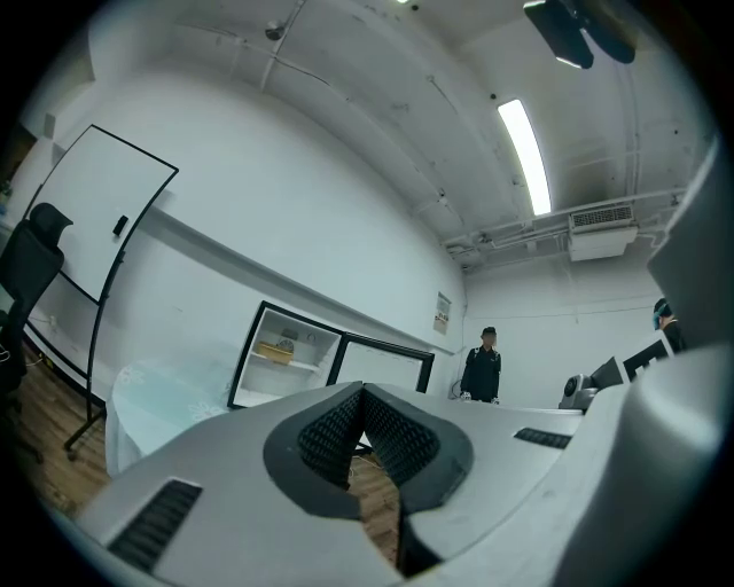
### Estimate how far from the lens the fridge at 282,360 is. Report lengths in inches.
Somewhere near 26.9 in.

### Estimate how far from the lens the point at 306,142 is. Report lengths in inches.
Somewhere near 50.9 in.

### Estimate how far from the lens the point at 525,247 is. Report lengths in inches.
Somewhere near 88.6 in.

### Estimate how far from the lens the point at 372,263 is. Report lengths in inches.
Somewhere near 64.5 in.

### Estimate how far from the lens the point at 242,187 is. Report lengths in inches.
Somewhere near 38.0 in.

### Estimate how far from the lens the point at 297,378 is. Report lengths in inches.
Somewhere near 34.0 in.

